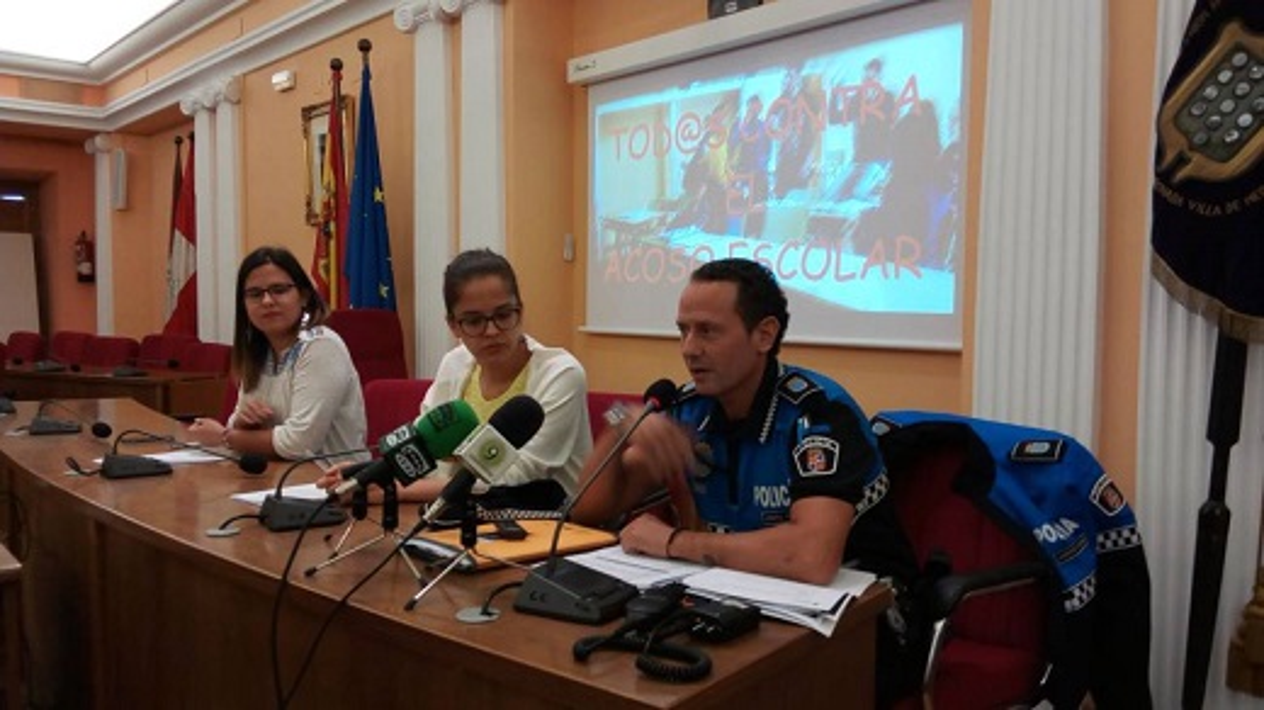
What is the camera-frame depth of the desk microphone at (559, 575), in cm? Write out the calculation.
Edges: (673, 381), (531, 615)
Actual size parallel to the image plane ~ 34.7 cm
Size in the image = sqrt((673 - 531)**2 + (615 - 381)**2) = 274 px
Focal length ~ 940 px
Depth = focal length * actual size / size in the image = 940 * 34.7 / 274 = 119.0 cm
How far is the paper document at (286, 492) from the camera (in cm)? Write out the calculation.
Edges: (232, 498), (326, 491)
Actual size parallel to the image plane ~ 18.6 cm
Size in the image = sqrt((326 - 232)**2 + (498 - 491)**2) = 94 px
Depth = focal length * actual size / size in the image = 940 * 18.6 / 94 = 186.0 cm
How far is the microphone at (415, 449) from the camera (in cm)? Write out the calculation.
Edges: (337, 496), (471, 407)
Actual size parallel to the image plane ~ 21.3 cm
Size in the image = sqrt((471 - 337)**2 + (496 - 407)**2) = 161 px
Depth = focal length * actual size / size in the image = 940 * 21.3 / 161 = 124.4 cm
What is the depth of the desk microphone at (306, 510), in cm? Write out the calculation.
Edges: (258, 514), (343, 514)
Actual size parallel to the image plane ~ 14.8 cm
Size in the image = 343 - 258 = 85 px
Depth = focal length * actual size / size in the image = 940 * 14.8 / 85 = 163.7 cm
